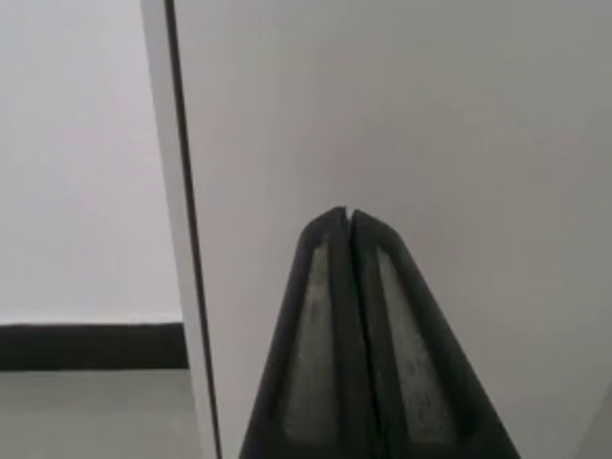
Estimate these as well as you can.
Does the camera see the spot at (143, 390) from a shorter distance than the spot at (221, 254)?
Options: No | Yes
No
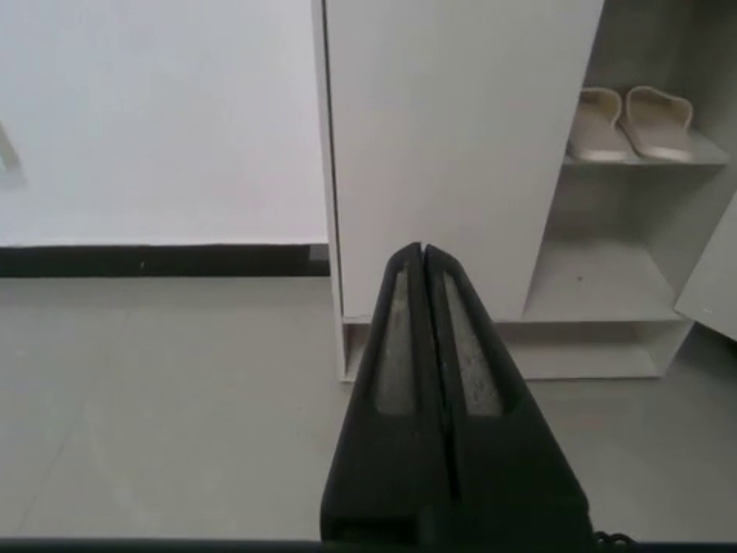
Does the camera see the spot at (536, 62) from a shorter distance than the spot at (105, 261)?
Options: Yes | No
Yes
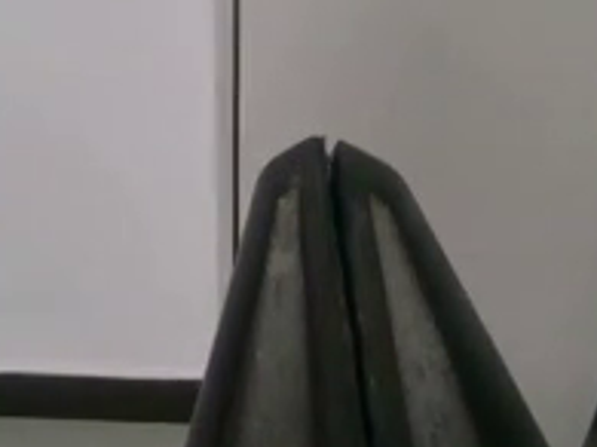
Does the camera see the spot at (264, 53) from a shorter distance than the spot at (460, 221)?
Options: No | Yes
Yes
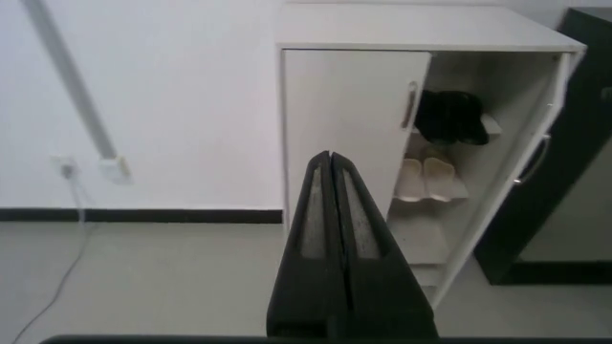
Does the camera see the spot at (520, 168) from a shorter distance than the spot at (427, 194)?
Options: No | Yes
Yes
